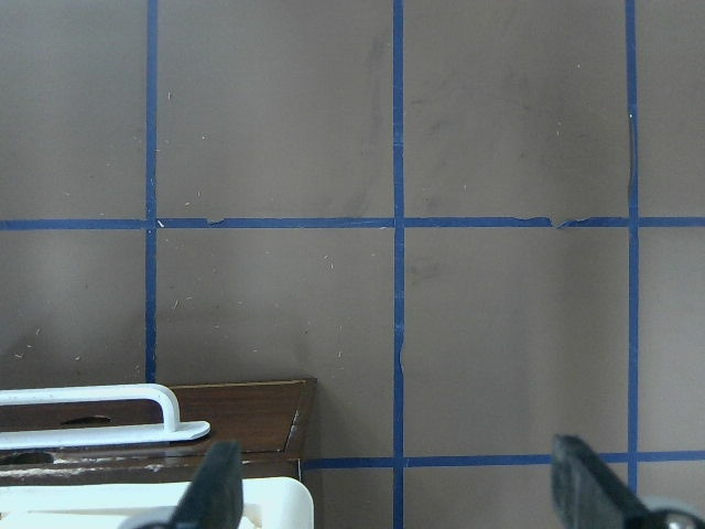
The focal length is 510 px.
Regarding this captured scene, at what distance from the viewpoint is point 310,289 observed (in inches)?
19.82

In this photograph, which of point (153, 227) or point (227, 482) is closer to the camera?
point (227, 482)

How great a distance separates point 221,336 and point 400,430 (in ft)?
0.652

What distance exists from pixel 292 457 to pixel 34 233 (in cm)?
36.8

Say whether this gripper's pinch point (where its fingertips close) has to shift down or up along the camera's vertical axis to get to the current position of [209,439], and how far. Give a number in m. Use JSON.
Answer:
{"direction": "down", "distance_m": 0.065}

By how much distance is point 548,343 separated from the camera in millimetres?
511

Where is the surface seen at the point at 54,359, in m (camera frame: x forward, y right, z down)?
(0.496, -0.291, 0.091)

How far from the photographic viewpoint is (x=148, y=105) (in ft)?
1.629

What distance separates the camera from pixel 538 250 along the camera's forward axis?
1.675ft

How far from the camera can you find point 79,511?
266 mm

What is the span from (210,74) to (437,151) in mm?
234

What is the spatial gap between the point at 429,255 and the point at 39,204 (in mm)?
383

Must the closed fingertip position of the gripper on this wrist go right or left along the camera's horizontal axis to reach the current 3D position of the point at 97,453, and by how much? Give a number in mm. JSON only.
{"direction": "left", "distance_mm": 185}

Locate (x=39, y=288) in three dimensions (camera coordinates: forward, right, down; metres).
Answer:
(0.495, -0.306, 0.021)

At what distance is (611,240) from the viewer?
0.513m

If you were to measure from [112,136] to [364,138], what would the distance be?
0.244 m

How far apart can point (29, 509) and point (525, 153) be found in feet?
1.586

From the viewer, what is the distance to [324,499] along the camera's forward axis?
1.655ft

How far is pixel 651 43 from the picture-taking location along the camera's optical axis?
1.680ft

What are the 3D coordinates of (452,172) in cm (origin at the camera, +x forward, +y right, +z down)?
(50.7, 9.7, -9.3)

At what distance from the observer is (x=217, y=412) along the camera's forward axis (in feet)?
1.363

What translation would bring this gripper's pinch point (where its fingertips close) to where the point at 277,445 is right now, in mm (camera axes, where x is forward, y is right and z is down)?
(162, -61, 55)

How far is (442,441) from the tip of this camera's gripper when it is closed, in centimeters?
37.5

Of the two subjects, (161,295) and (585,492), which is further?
(161,295)

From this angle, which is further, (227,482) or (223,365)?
(223,365)
